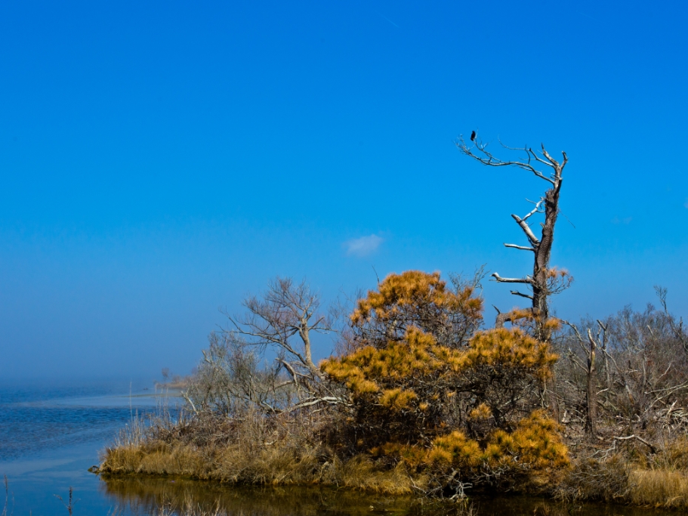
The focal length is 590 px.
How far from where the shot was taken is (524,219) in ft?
47.6

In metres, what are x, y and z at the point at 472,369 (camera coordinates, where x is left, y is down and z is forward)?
(-2.57, 2.24, 11.67)

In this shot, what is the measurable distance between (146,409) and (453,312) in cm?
3038

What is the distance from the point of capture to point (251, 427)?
593 inches

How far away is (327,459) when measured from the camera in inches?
552

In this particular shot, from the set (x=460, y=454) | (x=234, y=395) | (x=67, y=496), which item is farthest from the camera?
(x=234, y=395)

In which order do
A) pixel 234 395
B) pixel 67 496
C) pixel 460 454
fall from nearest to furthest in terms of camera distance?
pixel 460 454 → pixel 67 496 → pixel 234 395

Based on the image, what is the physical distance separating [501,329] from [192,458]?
29.9ft

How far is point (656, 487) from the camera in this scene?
11136 millimetres

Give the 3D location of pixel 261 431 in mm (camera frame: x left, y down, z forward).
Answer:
(2111, 4466, 15052)

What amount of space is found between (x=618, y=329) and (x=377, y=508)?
20.4 meters

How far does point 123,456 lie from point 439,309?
9748 millimetres

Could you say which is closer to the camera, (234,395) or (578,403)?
(578,403)

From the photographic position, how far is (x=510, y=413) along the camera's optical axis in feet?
40.8

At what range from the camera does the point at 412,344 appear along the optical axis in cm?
1170

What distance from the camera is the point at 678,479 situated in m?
11.0

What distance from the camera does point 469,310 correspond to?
42.3ft

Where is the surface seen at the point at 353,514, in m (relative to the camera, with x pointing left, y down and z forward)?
(-0.19, 4.94, 11.25)

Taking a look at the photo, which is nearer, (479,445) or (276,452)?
(479,445)

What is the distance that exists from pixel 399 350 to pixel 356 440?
335 centimetres

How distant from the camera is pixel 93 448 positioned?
21264 millimetres

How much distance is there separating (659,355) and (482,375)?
9965 mm

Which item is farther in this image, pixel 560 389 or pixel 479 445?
pixel 560 389
